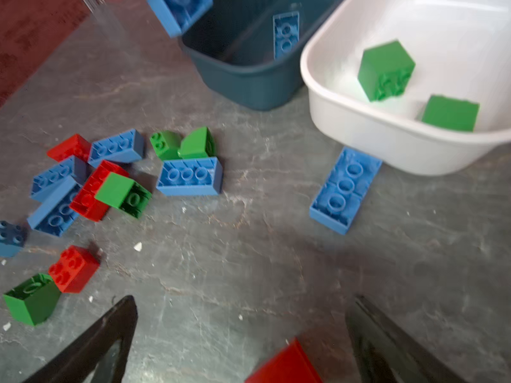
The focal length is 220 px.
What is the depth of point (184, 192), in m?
0.230
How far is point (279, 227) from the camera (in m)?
0.200
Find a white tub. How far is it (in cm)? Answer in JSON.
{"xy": [475, 44], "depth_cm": 22.5}
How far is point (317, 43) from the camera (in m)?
0.198
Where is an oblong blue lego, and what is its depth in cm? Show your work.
Pixel: (122, 148)
Edge pixels: (88, 160), (143, 142)
Size in pixels = √((143 - 88)² + (160 - 142)²) = 58 px
Actual size ≈ 7.3 cm
Depth = focal length · actual size / size in pixels = 220 · 7.3 / 58 = 27.7 cm
